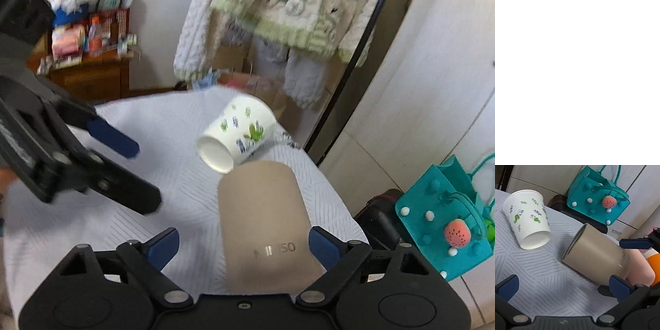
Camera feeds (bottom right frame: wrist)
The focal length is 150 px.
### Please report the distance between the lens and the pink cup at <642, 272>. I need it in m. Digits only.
0.28

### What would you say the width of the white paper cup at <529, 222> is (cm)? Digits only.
6

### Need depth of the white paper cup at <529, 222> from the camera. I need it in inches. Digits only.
8

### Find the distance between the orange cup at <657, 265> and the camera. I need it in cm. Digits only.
33

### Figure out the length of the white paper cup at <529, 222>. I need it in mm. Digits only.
98

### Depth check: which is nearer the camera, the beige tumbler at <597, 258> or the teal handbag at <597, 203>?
beige tumbler

